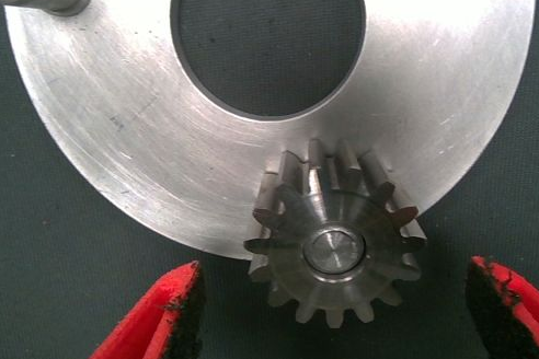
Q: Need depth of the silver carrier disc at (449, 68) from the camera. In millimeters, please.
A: 111 millimeters.
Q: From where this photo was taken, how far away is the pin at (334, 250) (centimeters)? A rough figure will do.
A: 10 centimeters.
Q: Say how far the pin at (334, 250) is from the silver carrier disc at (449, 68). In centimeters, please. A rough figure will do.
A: 6 centimeters.
